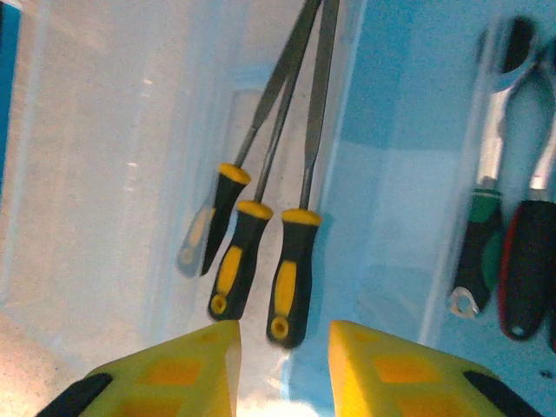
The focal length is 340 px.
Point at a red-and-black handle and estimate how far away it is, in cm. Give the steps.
Pixel: (526, 270)
Endpoints: (527, 201), (527, 339)
Size in the image = 339 − 201 = 138 px
True size ≈ 6.5 cm
Distance from the camera = focal length × true size ÷ size in the image = 340 × 6.5 ÷ 138 = 16.0 cm
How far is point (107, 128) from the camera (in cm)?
35.3
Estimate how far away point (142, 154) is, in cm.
32.4
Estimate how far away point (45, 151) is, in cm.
41.7
